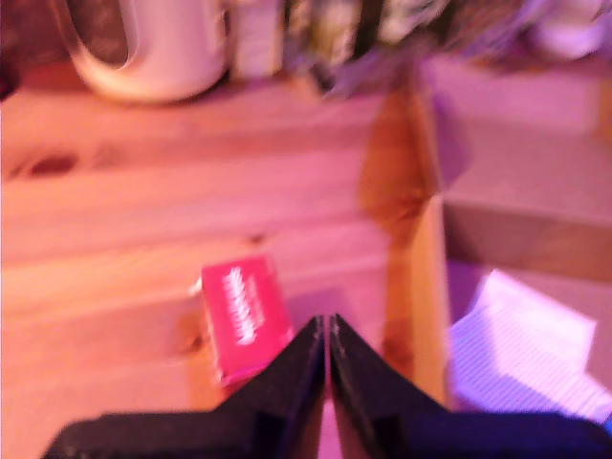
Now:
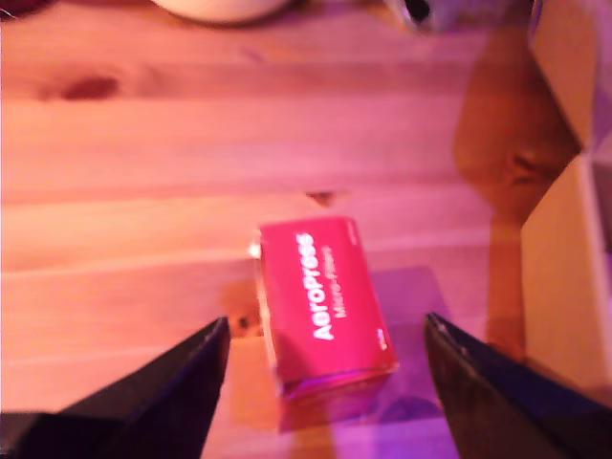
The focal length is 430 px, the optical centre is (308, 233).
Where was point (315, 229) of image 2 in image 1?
[243, 266]
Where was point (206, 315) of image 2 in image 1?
[167, 339]
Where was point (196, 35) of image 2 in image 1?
[142, 113]
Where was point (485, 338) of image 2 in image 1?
[382, 336]
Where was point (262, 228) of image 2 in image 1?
[202, 268]
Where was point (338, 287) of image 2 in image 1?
[259, 304]
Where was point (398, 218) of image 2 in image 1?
[316, 251]
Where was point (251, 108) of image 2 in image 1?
[193, 172]
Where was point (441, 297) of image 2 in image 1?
[351, 309]
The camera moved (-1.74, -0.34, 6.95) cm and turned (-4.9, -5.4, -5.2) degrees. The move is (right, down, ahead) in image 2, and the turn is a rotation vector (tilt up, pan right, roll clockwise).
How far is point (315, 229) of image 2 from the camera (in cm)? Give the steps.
In image 1: (243, 266)
Lens distortion: small
Corrected for the turn = (243, 266) rotated by (4.9, 5.4, 5.2) degrees = (283, 225)
Disparity in x = 283 - 315 = -32 px
Pixels from centre = 283 - 308 = -25 px
Depth = (focal length × move right - pixels from centre × move ahead) / disparity = (430 × (-1.74) - (-25) × 6.95) / (-32) = (-748.2 - (-173.75)) / (-32) = -574.45 / (-32) = 18.0 cm
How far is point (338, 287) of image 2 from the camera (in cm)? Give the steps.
In image 1: (259, 304)
Lens distortion: small
Corrected for the turn = (259, 304) rotated by (4.9, 5.4, 5.2) degrees = (296, 264)
Disparity in x = 296 - 338 = -42 px
Pixels from centre = 296 - 308 = -12 px
Depth = (focal length × move right - pixels from centre × move ahead) / disparity = (430 × (-1.74) - (-12) × 6.95) / (-42) = (-748.2 - (-83.4)) / (-42) = -664.8 / (-42) = 15.8 cm
